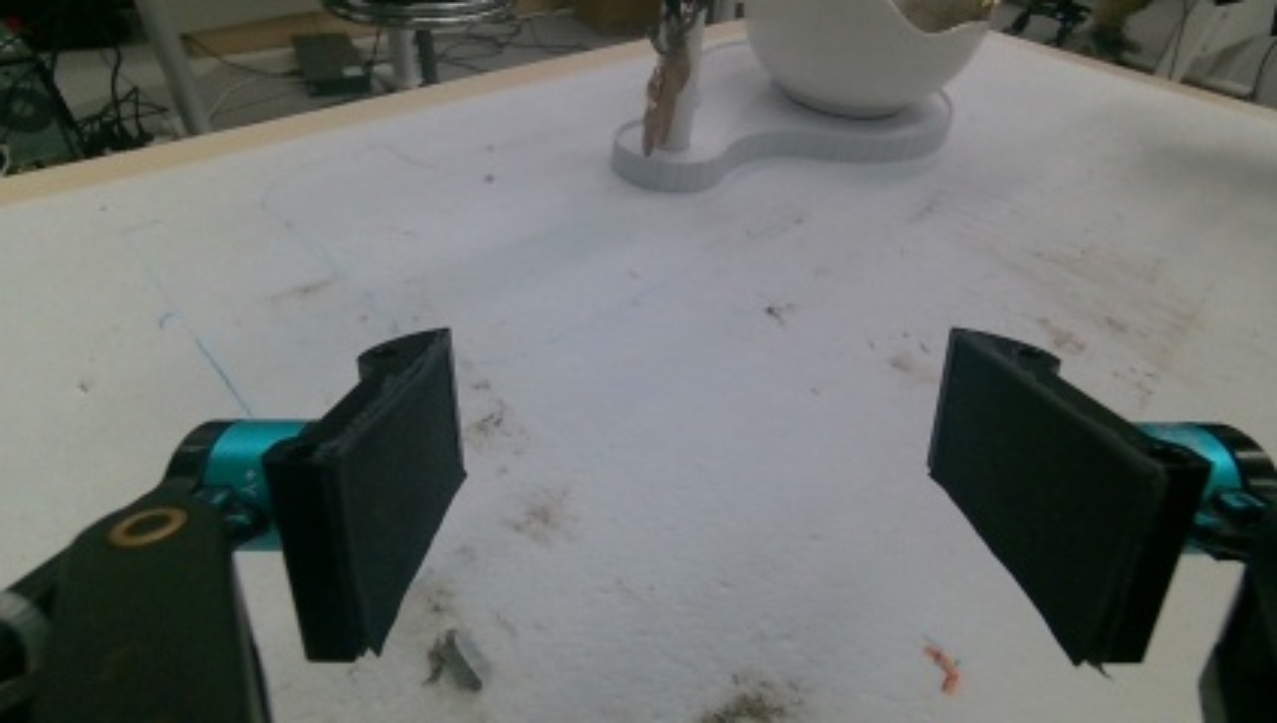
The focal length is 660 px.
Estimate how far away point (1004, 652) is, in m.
0.162
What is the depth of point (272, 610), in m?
0.151
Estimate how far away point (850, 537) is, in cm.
18.3
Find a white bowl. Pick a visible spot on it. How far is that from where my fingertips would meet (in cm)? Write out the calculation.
Where the fingertips would meet: pixel (694, 405), depth ~ 11.4 cm
White bowl: pixel (853, 61), depth ~ 33.8 cm
Ahead = object depth - fingertip depth = 33.8 - 11.4 = 22.4 cm
Right of the fingertips ~ 10.2 cm
Down from the fingertips ~ -16.3 cm
Distance = sqrt(ahead**2 + right**2 + down**2) = sqrt(22.4**2 + 10.2**2 + (-16.3)**2) = 29.5 cm
